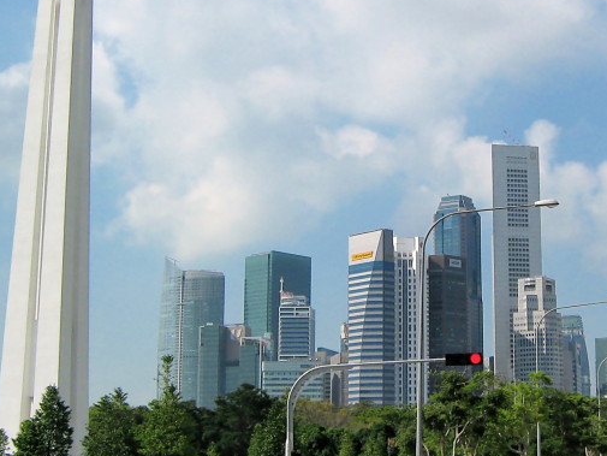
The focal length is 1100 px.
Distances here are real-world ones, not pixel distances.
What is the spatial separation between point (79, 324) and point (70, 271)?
3.32 m

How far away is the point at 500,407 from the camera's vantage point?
5435cm

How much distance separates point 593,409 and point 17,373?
3496 cm

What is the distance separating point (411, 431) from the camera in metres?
72.9

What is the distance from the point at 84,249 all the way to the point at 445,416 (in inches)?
1130

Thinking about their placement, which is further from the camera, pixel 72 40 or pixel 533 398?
pixel 72 40

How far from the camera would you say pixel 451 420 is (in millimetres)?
53019

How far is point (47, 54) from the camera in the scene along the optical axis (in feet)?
236

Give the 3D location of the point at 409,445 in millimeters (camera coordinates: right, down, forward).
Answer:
(7522, 15326, 78648)

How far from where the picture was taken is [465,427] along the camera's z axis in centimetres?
5429

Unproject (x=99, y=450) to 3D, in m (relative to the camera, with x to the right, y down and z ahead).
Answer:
(-10.19, 11.16, 58.03)

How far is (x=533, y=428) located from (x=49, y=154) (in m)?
34.4

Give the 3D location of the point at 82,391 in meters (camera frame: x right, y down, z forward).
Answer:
(-13.46, 9.97, 70.56)

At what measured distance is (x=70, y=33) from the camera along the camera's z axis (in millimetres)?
70965

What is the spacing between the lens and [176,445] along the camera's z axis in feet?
199

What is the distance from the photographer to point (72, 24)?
7098 cm

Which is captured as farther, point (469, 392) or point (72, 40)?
point (72, 40)

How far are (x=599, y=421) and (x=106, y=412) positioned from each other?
29.1 m

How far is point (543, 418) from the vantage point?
55.2 m

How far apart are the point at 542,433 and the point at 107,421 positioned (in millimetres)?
23726
